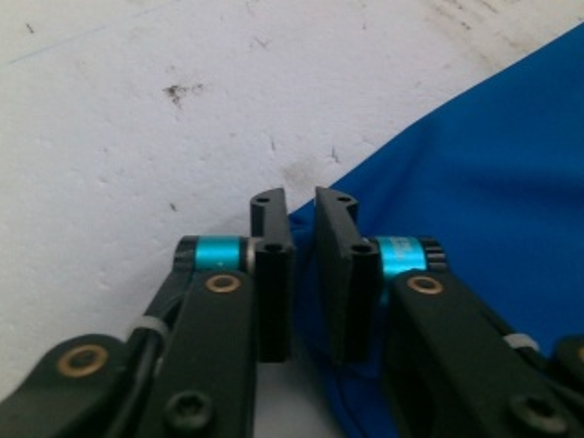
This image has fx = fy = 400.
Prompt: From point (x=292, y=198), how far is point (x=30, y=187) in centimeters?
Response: 7.7 cm

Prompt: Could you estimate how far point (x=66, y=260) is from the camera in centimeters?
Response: 10.3 cm

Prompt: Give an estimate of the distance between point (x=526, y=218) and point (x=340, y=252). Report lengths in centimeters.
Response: 7.5 cm

